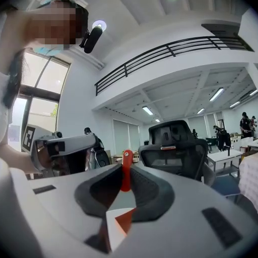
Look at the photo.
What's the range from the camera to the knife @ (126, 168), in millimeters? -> I'd estimate 104 millimeters.
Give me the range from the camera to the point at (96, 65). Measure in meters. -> That's 2.893 meters.
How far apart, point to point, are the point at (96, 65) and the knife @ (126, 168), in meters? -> Close to 4.465 meters.
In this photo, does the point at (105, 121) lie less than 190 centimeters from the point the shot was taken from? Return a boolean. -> false
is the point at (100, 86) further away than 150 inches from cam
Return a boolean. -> false
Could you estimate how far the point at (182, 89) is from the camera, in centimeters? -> I'd say 225.1 centimeters.
